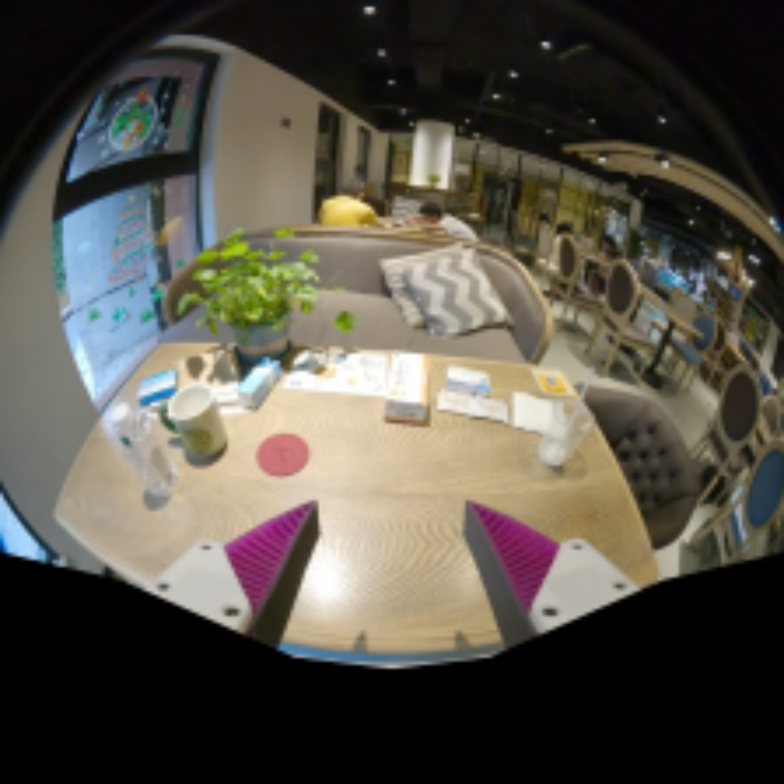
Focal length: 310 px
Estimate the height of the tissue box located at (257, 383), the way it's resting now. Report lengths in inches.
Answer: 1.7 inches
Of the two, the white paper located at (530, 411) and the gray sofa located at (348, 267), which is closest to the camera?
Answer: the white paper
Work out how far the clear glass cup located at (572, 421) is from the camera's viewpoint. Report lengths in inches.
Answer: 17.4 inches
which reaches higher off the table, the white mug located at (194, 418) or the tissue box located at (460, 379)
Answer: the white mug
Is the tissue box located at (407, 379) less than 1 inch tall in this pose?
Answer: no
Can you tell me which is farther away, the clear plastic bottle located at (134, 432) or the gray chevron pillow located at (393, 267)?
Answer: the gray chevron pillow
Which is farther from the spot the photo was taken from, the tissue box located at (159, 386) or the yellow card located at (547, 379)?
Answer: the yellow card
